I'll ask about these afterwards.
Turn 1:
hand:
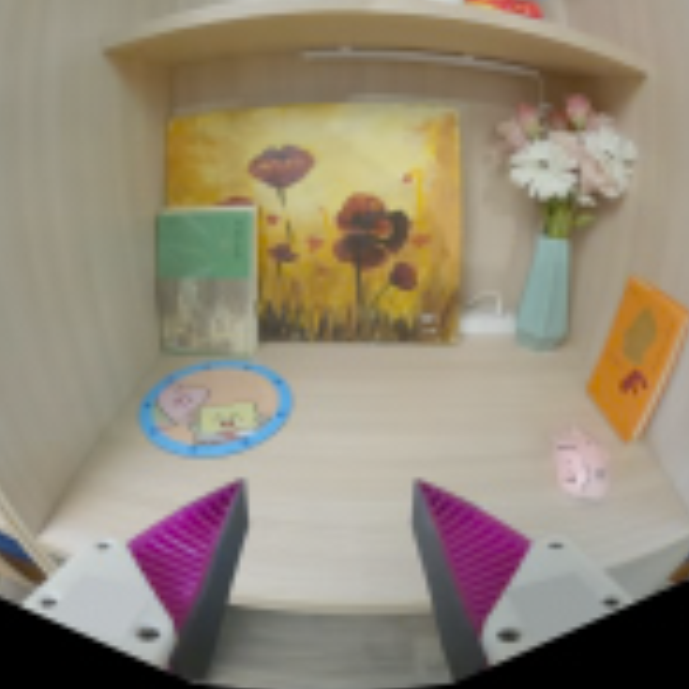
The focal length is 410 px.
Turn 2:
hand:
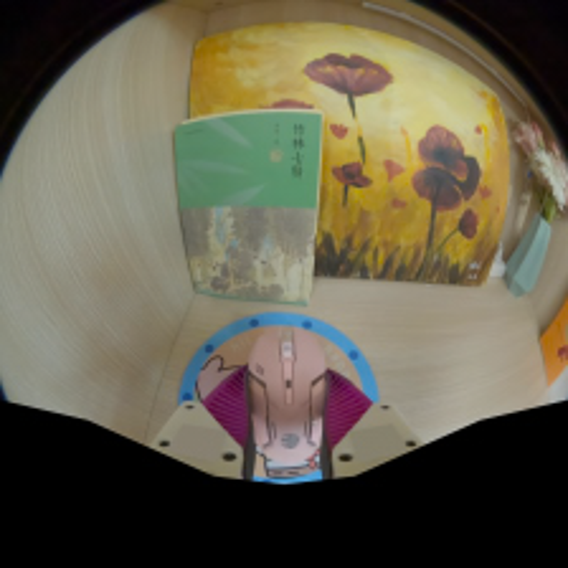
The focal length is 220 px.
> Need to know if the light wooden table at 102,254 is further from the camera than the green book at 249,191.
no
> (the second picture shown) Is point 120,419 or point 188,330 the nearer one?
point 120,419
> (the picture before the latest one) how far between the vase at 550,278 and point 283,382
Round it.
45 centimeters
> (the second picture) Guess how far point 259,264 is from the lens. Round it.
27 centimeters
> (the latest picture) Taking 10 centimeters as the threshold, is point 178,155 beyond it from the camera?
yes
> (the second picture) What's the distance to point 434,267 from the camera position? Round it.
28 centimeters
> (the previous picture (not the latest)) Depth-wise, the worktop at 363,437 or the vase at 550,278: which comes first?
the worktop
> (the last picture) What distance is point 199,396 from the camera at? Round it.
21 centimeters
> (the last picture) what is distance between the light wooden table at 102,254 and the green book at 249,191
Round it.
16 centimeters
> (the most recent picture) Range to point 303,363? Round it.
13 centimeters
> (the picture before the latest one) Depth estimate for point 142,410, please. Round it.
52 centimeters
